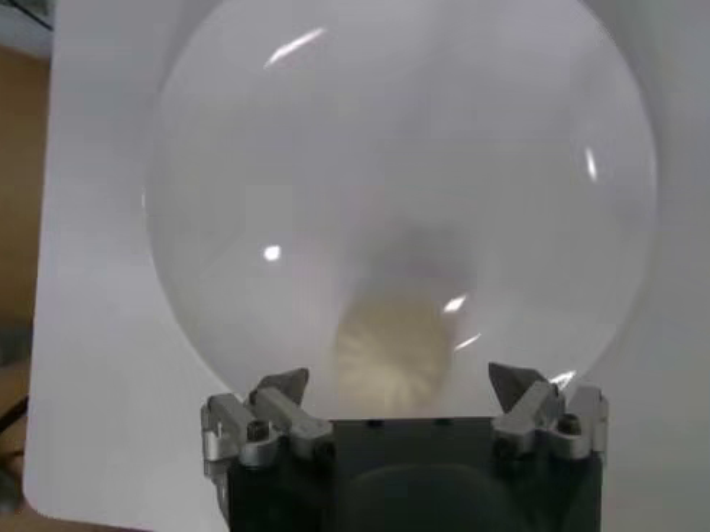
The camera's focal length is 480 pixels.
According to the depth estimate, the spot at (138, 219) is 32 centimetres from the camera.
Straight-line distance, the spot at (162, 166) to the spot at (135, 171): 3 centimetres.
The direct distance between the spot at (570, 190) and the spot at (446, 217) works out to 8 centimetres.
